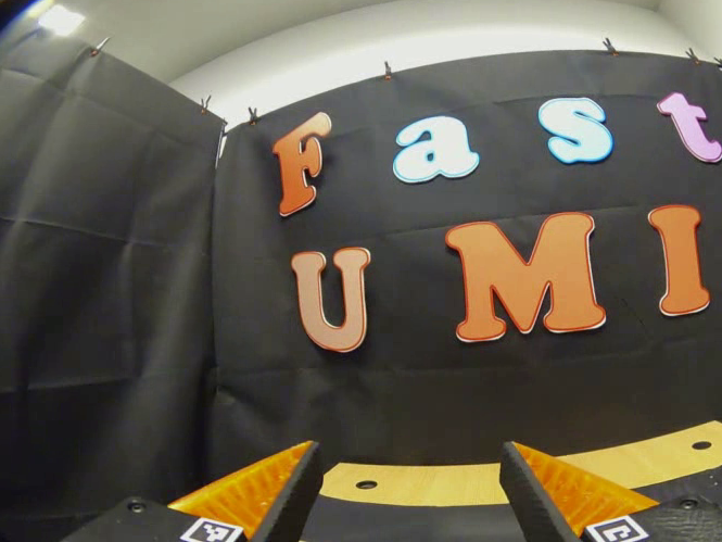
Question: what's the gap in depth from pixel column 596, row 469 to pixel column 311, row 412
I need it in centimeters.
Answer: Looks like 45.7 centimeters.

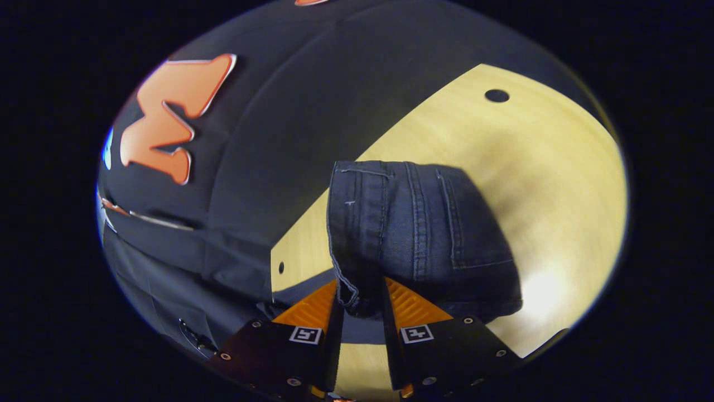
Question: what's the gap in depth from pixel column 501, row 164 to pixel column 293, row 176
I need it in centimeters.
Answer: Looks like 25.3 centimeters.

